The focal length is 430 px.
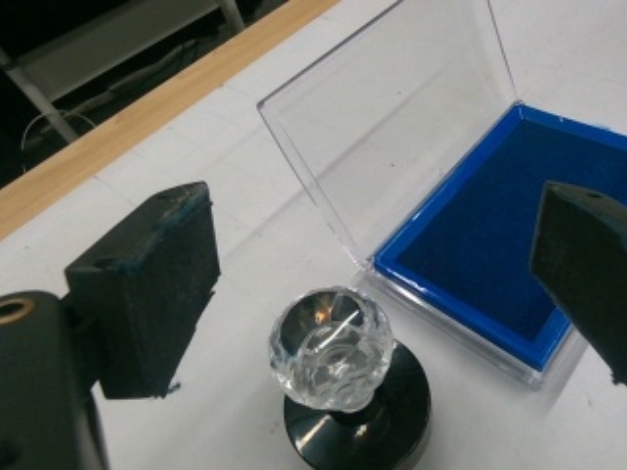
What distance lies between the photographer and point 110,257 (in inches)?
2.85

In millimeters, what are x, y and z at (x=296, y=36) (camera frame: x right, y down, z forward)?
(-14, -177, 381)

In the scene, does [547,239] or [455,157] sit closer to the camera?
[547,239]

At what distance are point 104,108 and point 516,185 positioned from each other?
67.50 inches

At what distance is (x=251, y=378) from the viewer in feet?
0.618

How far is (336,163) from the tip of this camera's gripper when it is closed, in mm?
86

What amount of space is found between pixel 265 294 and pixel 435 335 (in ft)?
0.280

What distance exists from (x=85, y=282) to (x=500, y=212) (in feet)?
0.569

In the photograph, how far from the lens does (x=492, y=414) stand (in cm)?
15.3

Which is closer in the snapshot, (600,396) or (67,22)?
(600,396)

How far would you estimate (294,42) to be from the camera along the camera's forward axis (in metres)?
0.374

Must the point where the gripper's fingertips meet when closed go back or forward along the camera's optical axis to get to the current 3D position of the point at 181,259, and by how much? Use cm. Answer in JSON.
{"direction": "back", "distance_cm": 1.9}

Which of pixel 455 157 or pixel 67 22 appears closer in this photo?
pixel 455 157

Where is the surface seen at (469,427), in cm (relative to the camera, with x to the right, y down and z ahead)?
(5.8, 7.2, 15.3)

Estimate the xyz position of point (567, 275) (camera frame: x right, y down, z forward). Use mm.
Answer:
(56, 9, 88)

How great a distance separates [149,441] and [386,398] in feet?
0.344

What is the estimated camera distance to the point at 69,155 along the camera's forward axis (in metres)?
0.381

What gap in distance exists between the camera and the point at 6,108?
137.7cm

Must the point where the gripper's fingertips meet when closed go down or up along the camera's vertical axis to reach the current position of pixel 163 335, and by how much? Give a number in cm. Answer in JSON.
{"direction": "down", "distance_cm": 2.3}

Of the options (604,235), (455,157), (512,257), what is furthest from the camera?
(455,157)

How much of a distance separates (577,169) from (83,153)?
1.217 feet

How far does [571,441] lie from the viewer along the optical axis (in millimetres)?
141

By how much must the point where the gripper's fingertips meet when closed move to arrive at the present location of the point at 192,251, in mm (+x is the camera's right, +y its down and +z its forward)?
(-40, 8, -14)

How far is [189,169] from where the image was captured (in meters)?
0.295

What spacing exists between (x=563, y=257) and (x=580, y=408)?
0.304 feet

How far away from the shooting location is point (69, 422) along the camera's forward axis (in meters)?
0.049

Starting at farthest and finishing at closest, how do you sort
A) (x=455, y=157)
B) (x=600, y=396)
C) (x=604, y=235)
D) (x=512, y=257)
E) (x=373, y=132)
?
(x=455, y=157) > (x=373, y=132) > (x=512, y=257) > (x=600, y=396) > (x=604, y=235)
